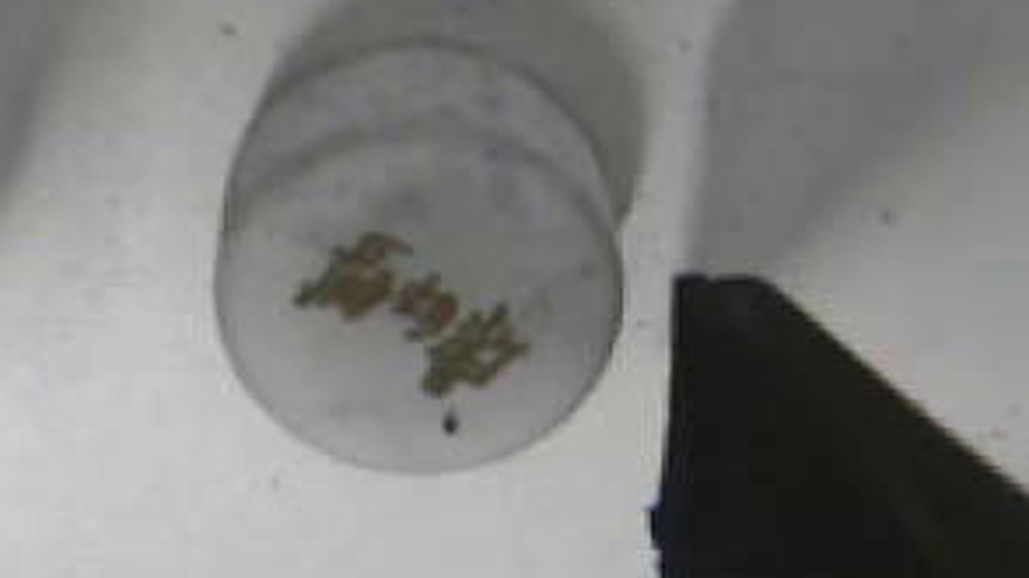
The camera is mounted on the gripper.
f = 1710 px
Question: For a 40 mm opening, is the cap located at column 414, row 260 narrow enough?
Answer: yep

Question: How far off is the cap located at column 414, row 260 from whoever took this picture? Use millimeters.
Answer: 112 mm

